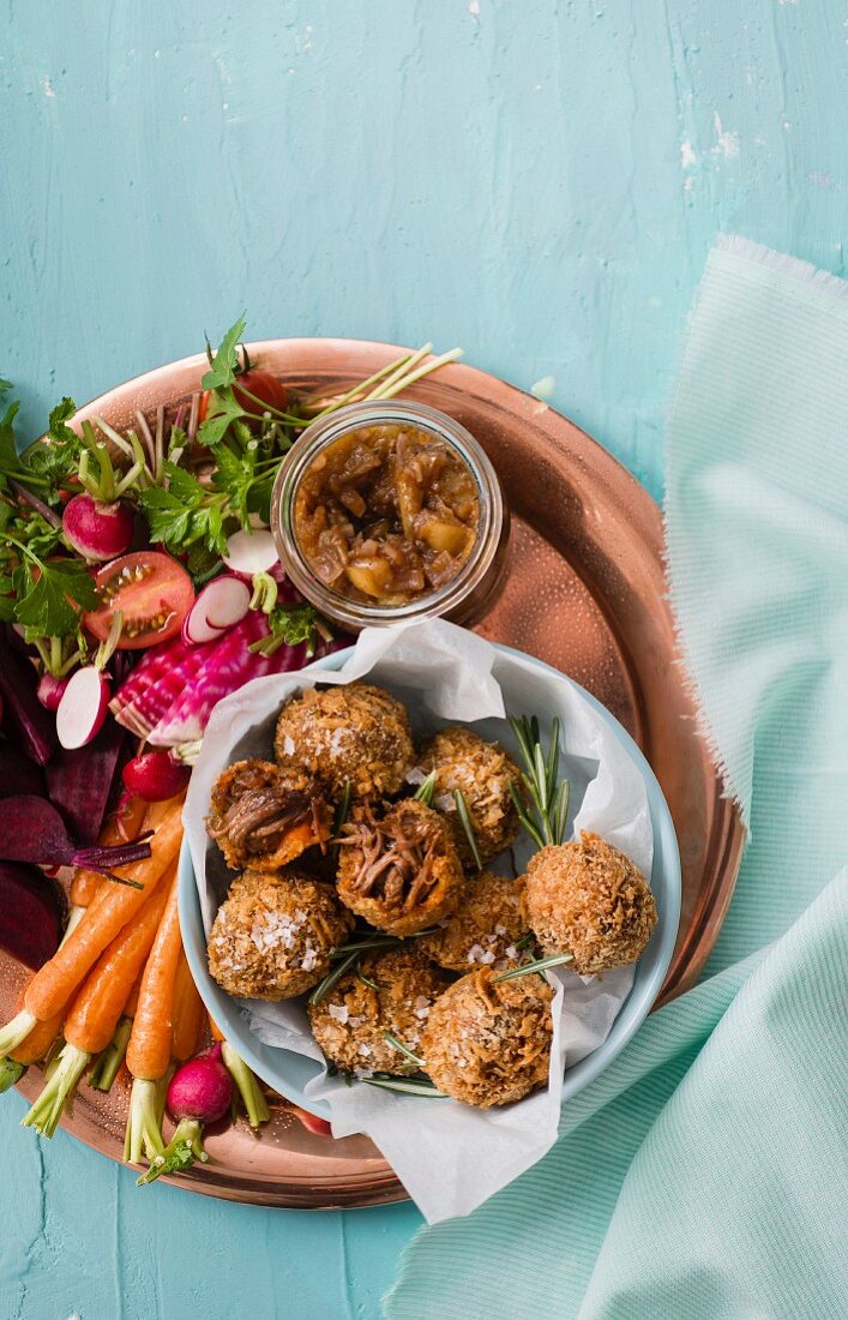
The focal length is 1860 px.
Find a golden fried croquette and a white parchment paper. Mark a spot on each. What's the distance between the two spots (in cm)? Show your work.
Golden fried croquette: at (588, 905), depth ≈ 61.5 cm
White parchment paper: at (596, 804), depth ≈ 65.0 cm
Offset in the image plane ≈ 3.1 cm
Depth offset = 65.0 − 61.5 = 3.5 cm
Total distance = √(offset in the image plane² + depth offset²) = √(3.1² + 3.5²) = 4.7 cm
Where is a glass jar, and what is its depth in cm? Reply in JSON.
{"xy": [428, 604], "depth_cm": 68.3}
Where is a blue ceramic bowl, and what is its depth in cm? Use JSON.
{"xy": [583, 1071], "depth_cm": 63.5}
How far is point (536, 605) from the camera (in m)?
0.728
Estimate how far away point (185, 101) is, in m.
0.773
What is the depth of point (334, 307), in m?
0.761
